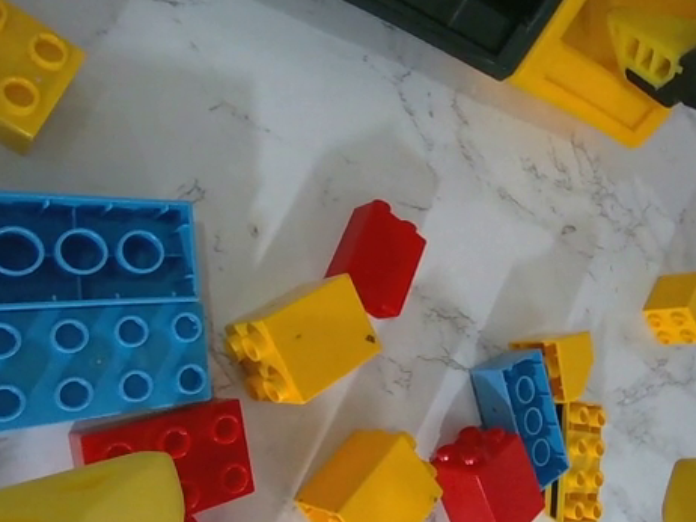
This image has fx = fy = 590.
**Question:** True or false: from the camera, it is false that the yellow brick at (371, 497) is left of the red brick at (490, 488)?
**Answer:** false

**Question:** Sorting the yellow brick at (371, 497) and the red brick at (490, 488) by pixel x in ascending order, which comes first, the yellow brick at (371, 497) or the red brick at (490, 488)?
**Answer:** the yellow brick

